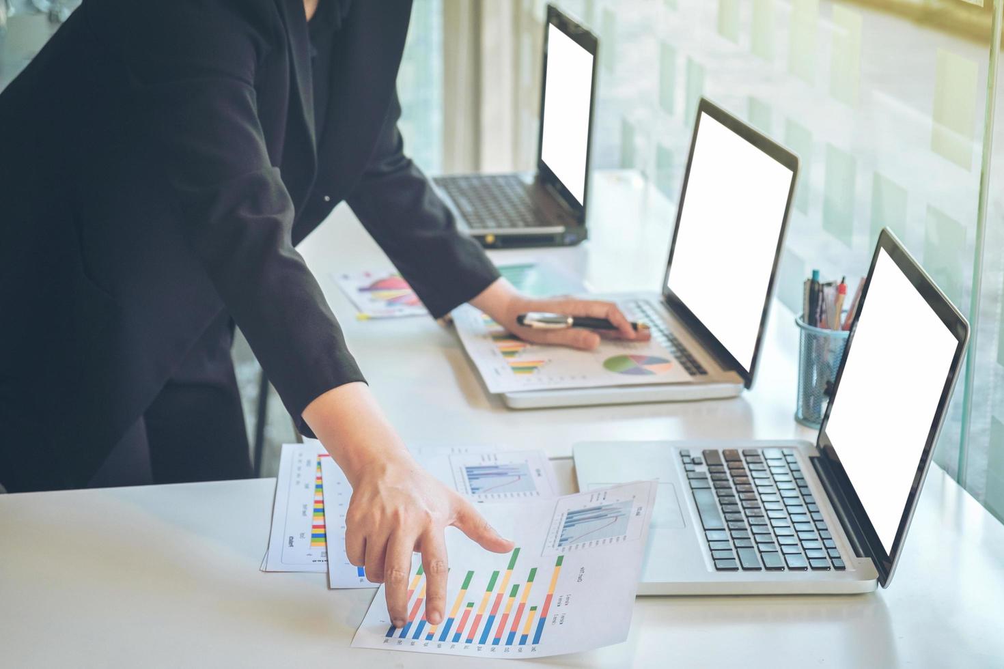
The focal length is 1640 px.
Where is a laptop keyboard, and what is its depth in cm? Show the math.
Position in the image: (758, 510)
Edge pixels: (681, 450), (843, 568)
Apparent size = sqrt((843 - 681)^2 + (568 - 450)^2) = 200 px
True size: about 17.3 cm
Depth = focal length * true size / apparent size = 1640 * 17.3 / 200 = 141.9 cm
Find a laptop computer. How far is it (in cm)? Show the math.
Position in the image: (803, 480)
Edge pixels: (649, 594), (966, 329)
Apparent size = sqrt((966 - 649)^2 + (594 - 329)^2) = 413 px
True size: about 35.0 cm
Depth = focal length * true size / apparent size = 1640 * 35.0 / 413 = 139.0 cm
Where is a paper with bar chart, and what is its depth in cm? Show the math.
Position in the image: (530, 581)
Edge pixels: (358, 647), (647, 530)
Apparent size = sqrt((647 - 358)^2 + (647 - 530)^2) = 312 px
True size: about 25.2 cm
Depth = focal length * true size / apparent size = 1640 * 25.2 / 312 = 132.5 cm
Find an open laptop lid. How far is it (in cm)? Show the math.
Position in the image: (890, 400)
Edge pixels: (884, 587), (905, 250)
Apparent size = sqrt((905 - 884)^2 + (587 - 250)^2) = 338 px
True size: about 28.1 cm
Depth = focal length * true size / apparent size = 1640 * 28.1 / 338 = 136.3 cm
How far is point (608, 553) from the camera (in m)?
1.338
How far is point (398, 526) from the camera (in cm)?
123.0
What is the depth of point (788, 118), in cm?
195.8
